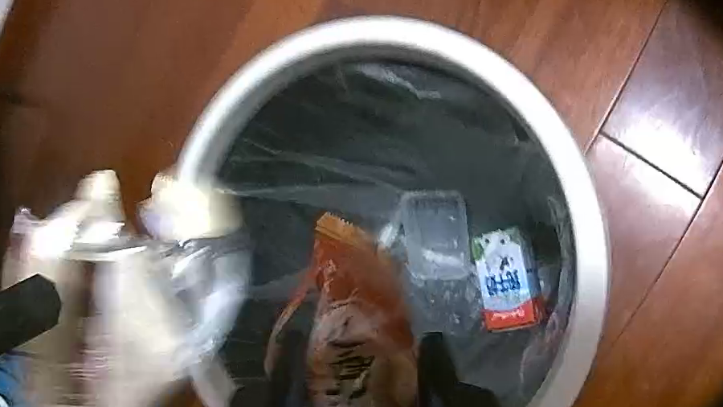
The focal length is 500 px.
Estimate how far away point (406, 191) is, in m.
0.448
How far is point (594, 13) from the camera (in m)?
0.442
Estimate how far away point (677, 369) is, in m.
0.389
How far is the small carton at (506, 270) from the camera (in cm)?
44.5
